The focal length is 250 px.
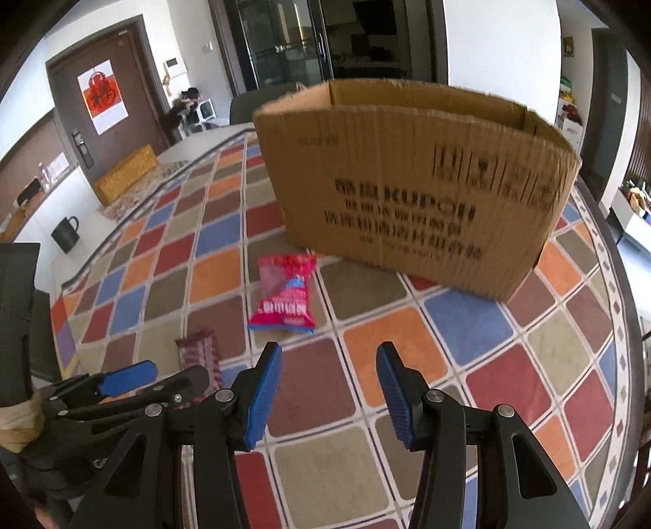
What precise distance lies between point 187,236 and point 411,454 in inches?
14.88

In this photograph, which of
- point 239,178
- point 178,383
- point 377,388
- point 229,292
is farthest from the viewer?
point 239,178

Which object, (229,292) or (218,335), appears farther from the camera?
(229,292)

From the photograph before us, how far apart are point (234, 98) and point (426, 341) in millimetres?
1136

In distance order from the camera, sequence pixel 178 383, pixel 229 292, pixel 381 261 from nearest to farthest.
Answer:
1. pixel 178 383
2. pixel 381 261
3. pixel 229 292

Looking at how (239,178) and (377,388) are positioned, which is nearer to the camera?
(377,388)

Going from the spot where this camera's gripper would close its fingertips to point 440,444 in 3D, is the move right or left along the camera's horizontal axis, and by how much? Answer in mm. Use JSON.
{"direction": "right", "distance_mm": 29}

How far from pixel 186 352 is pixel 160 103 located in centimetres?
241.0

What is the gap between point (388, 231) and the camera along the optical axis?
191mm

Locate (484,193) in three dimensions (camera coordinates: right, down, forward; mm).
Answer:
(95, -53, 125)

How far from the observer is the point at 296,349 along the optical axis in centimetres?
19.7

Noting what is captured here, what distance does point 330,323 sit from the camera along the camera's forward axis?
208 millimetres

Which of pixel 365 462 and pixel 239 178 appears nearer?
pixel 365 462

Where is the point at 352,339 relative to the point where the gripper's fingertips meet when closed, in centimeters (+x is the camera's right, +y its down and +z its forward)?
(1.7, 1.0, 6.7)

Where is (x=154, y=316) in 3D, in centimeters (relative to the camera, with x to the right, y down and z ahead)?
(-20.6, 4.2, 24.1)

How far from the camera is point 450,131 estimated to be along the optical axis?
10.8cm

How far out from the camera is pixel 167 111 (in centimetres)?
148.7

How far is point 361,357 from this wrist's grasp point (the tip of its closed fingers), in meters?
0.07

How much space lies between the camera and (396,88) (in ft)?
0.67

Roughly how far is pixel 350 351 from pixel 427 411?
4.73 inches

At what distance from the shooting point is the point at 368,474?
0.13 m

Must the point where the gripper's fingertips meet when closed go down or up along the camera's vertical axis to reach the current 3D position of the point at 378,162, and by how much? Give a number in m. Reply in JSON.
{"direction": "up", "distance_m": 0.113}

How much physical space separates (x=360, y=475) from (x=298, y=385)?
0.08m

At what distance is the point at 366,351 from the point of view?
7.40 inches

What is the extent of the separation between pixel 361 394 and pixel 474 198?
154 mm

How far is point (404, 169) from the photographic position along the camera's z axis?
0.468 feet

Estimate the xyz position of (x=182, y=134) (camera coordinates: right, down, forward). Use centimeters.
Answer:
(-132.5, -131.8, 170.5)
